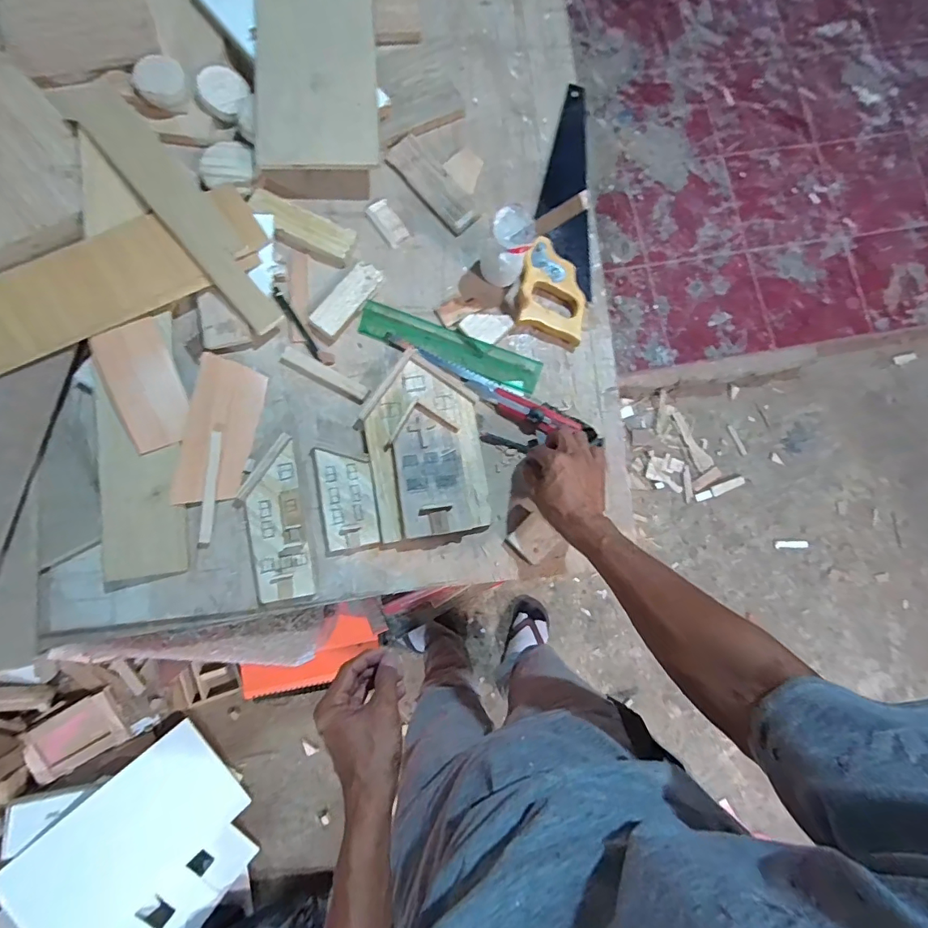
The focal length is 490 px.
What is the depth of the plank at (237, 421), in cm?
61.9
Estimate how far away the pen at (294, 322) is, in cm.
64.9
